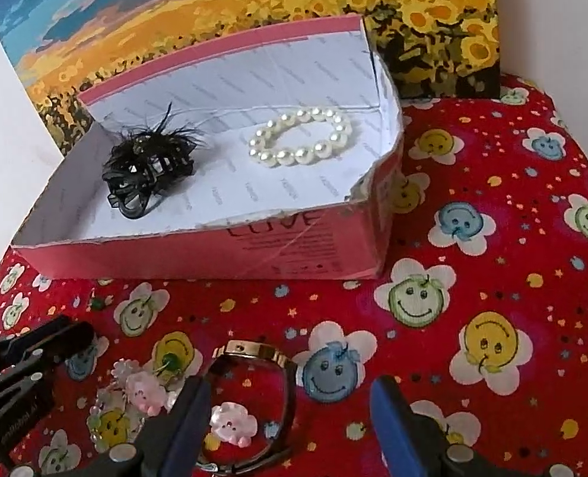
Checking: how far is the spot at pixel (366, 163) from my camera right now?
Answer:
It's about 23.5 cm away.
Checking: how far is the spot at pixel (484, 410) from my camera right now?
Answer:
It's about 12.2 cm away.
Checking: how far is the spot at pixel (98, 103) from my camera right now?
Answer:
It's about 30.3 cm away.
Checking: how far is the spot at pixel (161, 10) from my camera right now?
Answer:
It's about 26.4 cm away.
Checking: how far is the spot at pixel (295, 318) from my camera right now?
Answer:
It's about 17.6 cm away.
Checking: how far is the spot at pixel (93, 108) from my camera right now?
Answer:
It's about 30.7 cm away.
